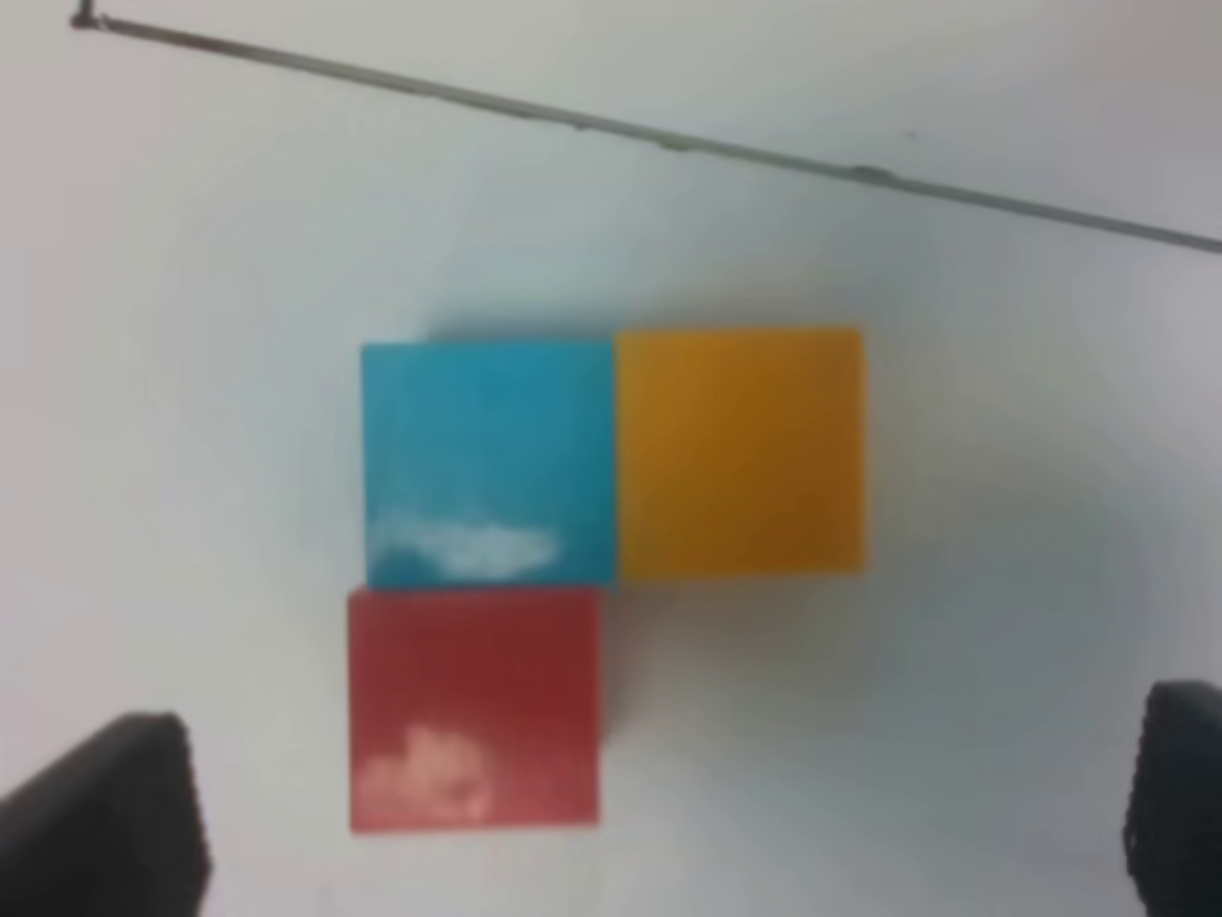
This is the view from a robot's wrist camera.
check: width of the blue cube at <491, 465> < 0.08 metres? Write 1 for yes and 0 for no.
1
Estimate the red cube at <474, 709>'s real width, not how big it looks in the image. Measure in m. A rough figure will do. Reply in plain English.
Width-wise, the red cube at <474, 709> comes in at 0.04 metres.
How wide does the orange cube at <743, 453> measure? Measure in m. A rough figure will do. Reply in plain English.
For the orange cube at <743, 453>, the width is 0.04 metres.
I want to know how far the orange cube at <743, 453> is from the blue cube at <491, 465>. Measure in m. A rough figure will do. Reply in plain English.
The Euclidean distance from the orange cube at <743, 453> to the blue cube at <491, 465> measures 0.04 metres.
